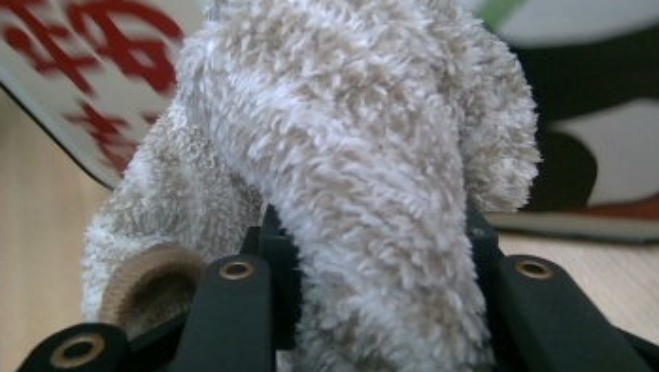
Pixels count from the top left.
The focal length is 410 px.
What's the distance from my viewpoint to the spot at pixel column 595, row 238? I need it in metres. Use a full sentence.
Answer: From the viewpoint of this photo, the spot at pixel column 595, row 238 is 0.158 metres away.
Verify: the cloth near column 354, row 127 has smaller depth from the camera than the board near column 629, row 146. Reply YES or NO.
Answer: YES.
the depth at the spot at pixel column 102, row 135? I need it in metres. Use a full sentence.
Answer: Relative to the camera, the spot at pixel column 102, row 135 sits at a depth of 0.205 metres.
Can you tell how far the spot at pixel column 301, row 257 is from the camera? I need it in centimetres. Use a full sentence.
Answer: The spot at pixel column 301, row 257 sits 7.6 centimetres from the camera.
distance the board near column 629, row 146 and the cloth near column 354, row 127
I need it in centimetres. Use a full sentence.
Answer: As the crow flies, the board near column 629, row 146 to the cloth near column 354, row 127 is 9.5 centimetres.
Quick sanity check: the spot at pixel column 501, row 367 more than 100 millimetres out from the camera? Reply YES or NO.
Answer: NO.
